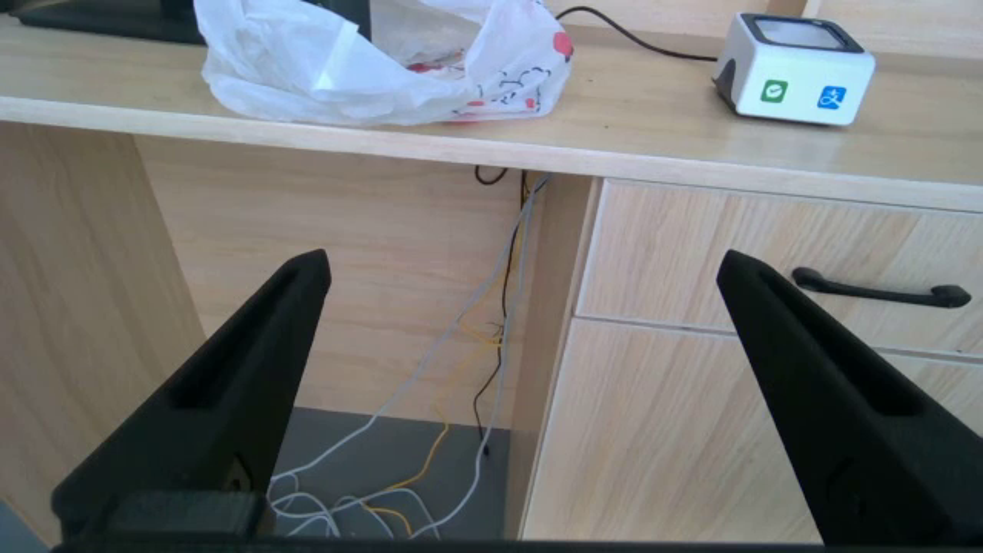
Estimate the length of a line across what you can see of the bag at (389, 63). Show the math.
Physical size ≈ 27.7 cm
Edges: (205, 63), (570, 63)
Size in the image = 570 − 205 = 365 px
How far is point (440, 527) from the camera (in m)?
1.044
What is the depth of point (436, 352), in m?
1.095
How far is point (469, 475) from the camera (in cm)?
111.8
